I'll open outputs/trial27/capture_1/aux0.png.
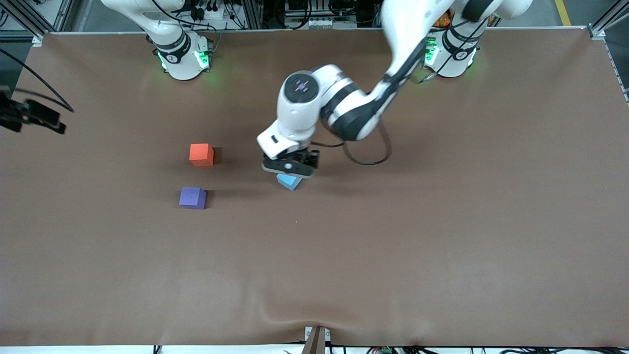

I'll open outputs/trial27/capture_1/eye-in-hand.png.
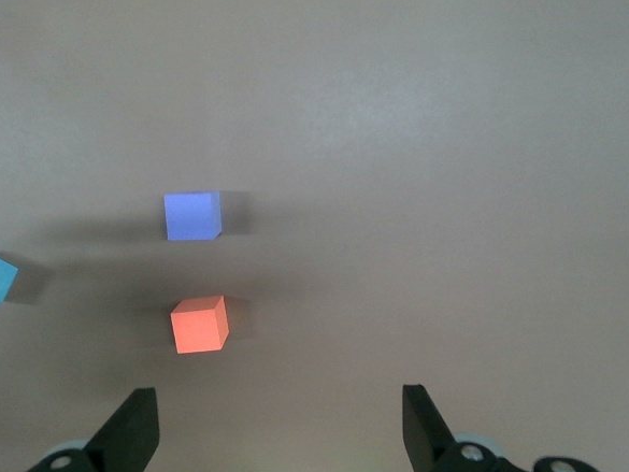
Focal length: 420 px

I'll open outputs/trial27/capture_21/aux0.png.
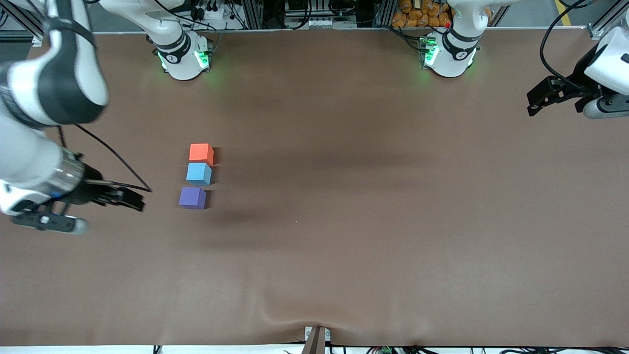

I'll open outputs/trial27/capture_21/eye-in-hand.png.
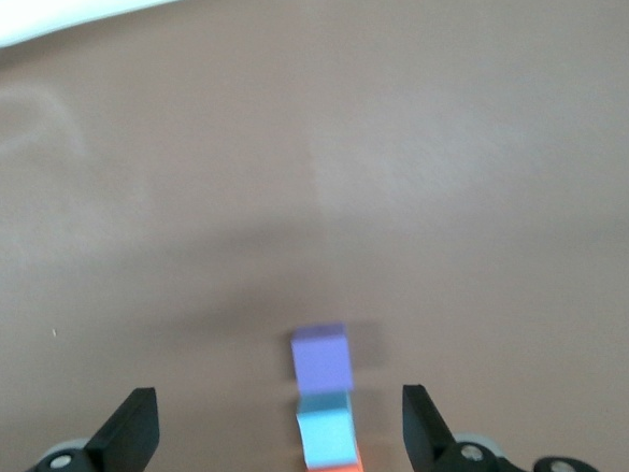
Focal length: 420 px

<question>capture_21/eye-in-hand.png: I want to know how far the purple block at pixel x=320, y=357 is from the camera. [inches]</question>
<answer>18.1 inches</answer>
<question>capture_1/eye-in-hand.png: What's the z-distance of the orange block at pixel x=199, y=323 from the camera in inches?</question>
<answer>22.3 inches</answer>
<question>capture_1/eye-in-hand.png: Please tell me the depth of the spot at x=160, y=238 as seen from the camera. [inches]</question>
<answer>23.7 inches</answer>
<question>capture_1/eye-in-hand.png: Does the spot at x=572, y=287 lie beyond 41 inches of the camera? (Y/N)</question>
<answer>N</answer>
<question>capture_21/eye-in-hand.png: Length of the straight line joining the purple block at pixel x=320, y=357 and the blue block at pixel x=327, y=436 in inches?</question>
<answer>3.7 inches</answer>
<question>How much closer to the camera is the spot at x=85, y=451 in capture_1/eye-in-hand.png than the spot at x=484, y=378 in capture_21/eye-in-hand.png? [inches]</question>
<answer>15.8 inches</answer>
